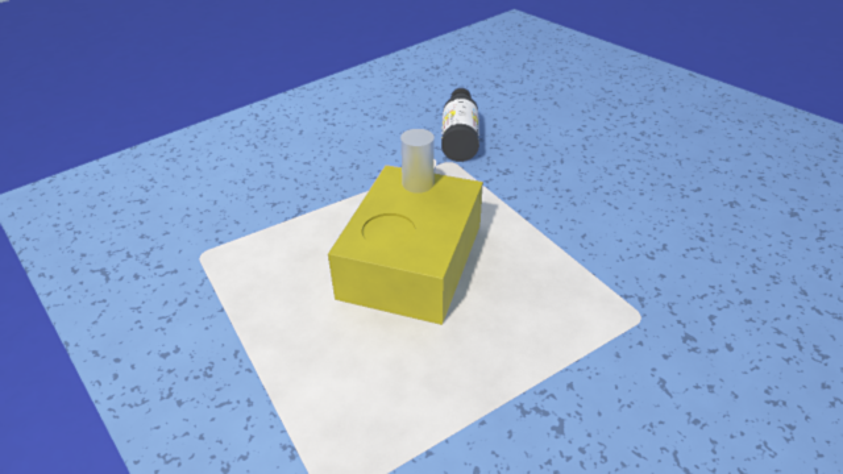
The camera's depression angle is 41°.
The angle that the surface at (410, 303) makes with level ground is 90°.
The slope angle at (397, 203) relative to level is 0°.
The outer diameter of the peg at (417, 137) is 0.03 m.
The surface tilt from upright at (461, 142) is 0°.
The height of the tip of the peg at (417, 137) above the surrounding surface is 0.06 m.
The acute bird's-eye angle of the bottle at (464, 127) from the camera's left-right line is 87°.
